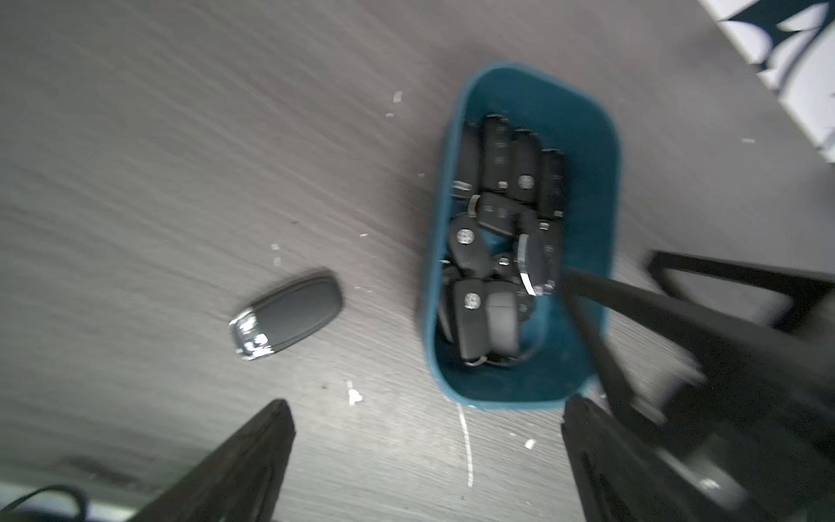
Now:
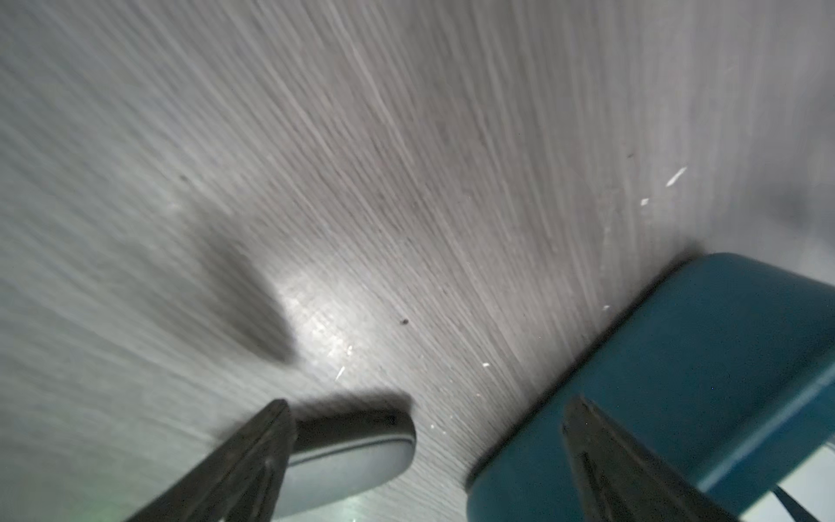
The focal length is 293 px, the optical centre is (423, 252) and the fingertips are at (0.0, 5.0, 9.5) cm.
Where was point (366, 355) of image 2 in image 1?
[285, 247]
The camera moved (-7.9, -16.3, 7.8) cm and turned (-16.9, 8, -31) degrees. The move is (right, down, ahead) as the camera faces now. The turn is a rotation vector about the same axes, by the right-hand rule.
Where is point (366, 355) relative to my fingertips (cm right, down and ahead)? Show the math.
Match in image 1: (285, 247)
Lens distortion: small
Corrected for the turn = (285, 247) rotated by (16.9, -8, 31) degrees = (269, 60)
Shift in y = 60 - 355 = -295 px
Pixels from centre = 60 - 252 = -192 px
Depth = (focal length * move down - pixels from centre * move ahead) / shift = (293 * (-16.3) - (-192) * 7.8) / (-295) = (-4775.9 - (-1497.6)) / (-295) = -3278.3 / (-295) = 11.1 cm
Right of the camera: about -2.2 cm
Down from the camera: about 3.7 cm
From the fingertips = (right, down, depth) - fingertips = (-2.2, 3.7, 11.1) - (0.0, 5.0, 9.5) = (-2.2, -1.3, 1.6) cm
Between the fingers? no
